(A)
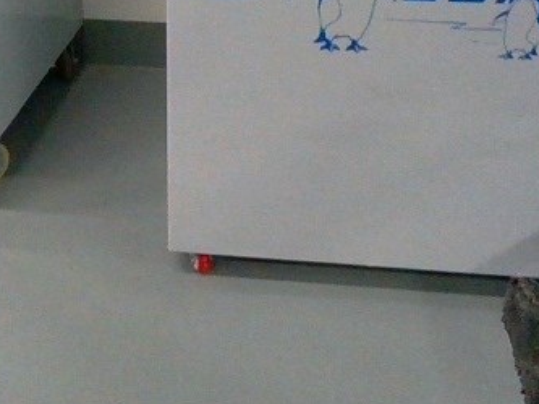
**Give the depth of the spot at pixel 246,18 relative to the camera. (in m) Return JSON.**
{"result_m": 0.634}

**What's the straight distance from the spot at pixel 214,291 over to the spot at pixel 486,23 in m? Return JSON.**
{"result_m": 0.432}

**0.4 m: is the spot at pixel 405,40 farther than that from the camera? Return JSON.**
{"result": true}

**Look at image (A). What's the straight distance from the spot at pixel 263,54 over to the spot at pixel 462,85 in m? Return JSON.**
{"result_m": 0.204}

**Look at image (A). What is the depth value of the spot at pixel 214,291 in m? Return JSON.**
{"result_m": 0.814}

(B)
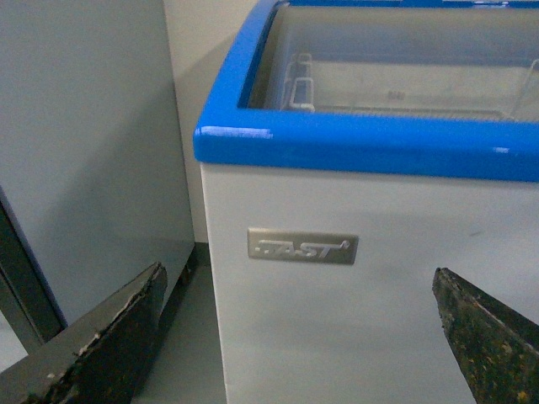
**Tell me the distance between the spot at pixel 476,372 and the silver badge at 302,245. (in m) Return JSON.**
{"result_m": 0.155}

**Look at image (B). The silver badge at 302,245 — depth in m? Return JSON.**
{"result_m": 0.233}

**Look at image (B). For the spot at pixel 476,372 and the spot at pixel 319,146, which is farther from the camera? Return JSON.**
{"result": "spot at pixel 319,146"}

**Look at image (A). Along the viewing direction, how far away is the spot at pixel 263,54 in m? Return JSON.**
{"result_m": 0.656}

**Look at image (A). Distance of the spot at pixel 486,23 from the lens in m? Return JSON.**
{"result_m": 0.639}

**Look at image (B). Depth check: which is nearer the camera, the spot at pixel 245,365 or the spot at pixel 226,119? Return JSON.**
{"result": "spot at pixel 226,119"}

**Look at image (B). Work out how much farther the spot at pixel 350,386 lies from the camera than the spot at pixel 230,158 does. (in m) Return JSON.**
{"result_m": 0.101}

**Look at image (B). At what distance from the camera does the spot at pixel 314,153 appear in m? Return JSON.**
{"result_m": 0.194}

